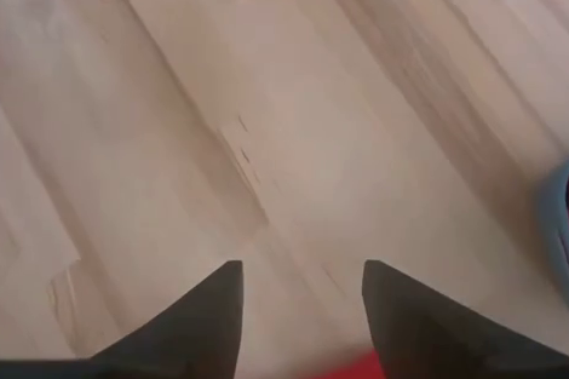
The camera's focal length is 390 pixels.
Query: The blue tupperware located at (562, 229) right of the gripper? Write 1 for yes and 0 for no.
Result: 1
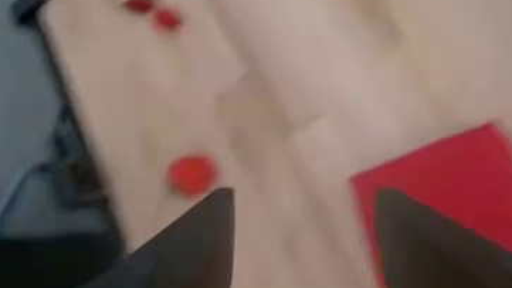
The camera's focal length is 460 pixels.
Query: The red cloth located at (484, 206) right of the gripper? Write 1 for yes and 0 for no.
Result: 1
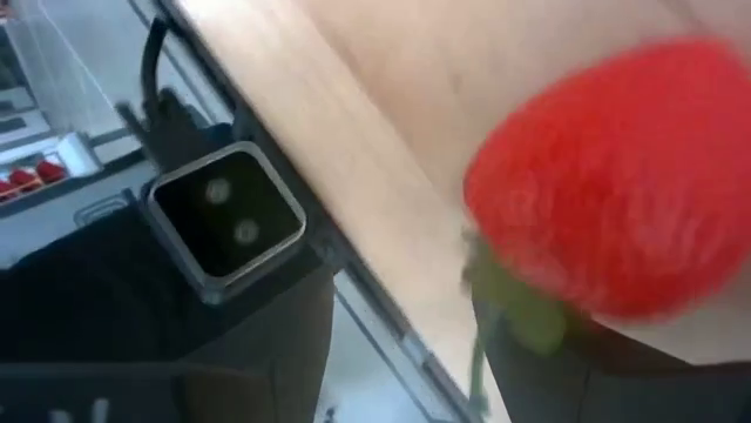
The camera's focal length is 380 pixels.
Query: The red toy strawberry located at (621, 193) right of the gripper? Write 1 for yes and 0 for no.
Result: 1
